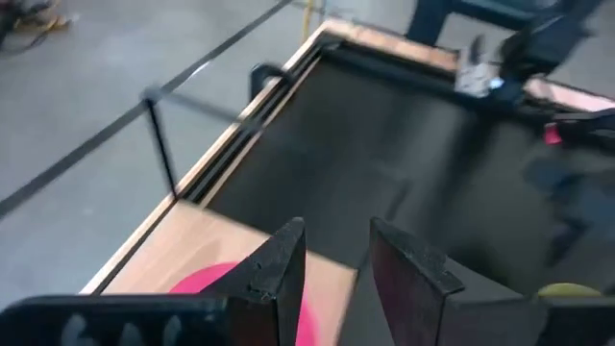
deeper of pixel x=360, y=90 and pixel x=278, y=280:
Pixel x=360, y=90
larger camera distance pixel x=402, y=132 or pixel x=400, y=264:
Pixel x=402, y=132
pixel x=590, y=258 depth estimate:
0.39 m
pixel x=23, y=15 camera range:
2.10 m
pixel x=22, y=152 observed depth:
1.42 m
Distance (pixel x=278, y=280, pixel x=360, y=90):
0.54 m
